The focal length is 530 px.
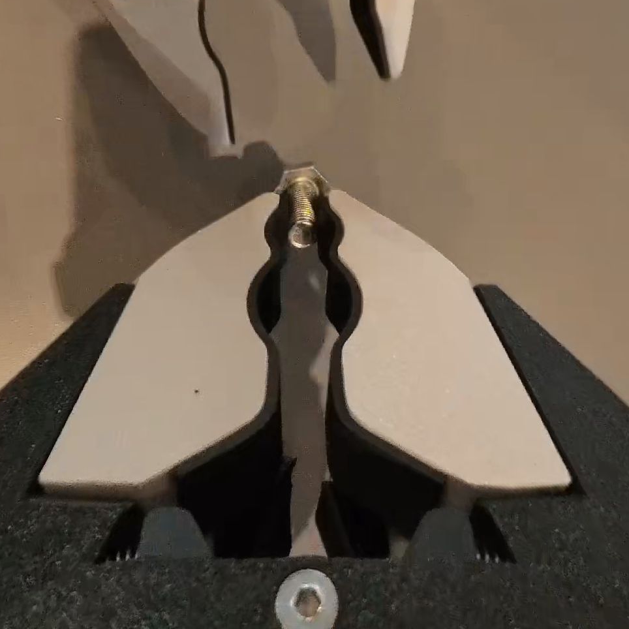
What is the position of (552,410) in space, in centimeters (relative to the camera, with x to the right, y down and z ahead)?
(3.2, 1.2, 7.4)

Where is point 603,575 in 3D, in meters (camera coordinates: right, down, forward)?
(0.030, 0.026, 0.059)

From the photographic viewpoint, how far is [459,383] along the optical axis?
0.077 metres

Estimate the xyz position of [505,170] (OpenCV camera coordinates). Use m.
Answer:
(0.094, -0.074, 0.253)

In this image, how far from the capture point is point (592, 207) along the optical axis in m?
0.276

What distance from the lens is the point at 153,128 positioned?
18.8 cm

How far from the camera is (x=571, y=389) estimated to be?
77mm

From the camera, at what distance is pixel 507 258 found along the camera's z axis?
0.255 m

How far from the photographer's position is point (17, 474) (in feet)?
0.218

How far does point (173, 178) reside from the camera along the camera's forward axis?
0.631ft

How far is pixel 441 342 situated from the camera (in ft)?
0.274

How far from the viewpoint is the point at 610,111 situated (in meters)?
0.279
